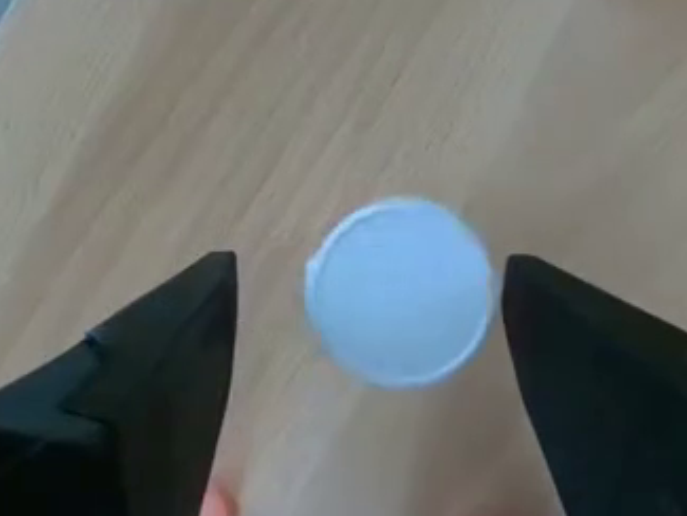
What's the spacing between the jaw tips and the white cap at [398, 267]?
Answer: 1.4 centimeters
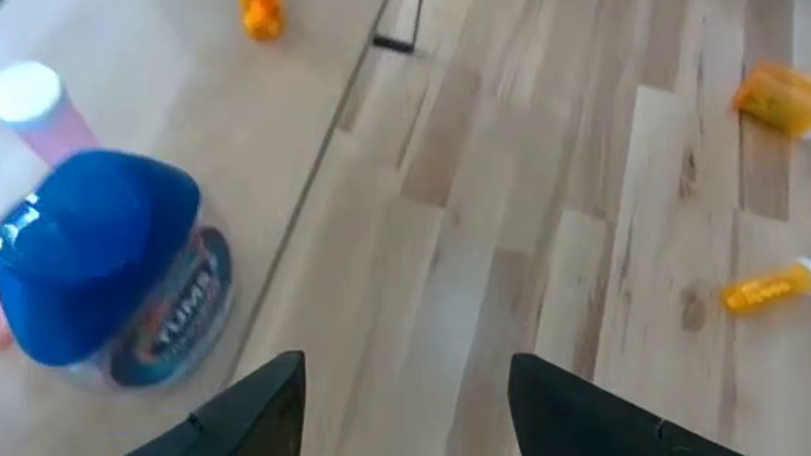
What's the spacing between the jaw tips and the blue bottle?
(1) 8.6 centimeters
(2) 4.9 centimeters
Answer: (1)
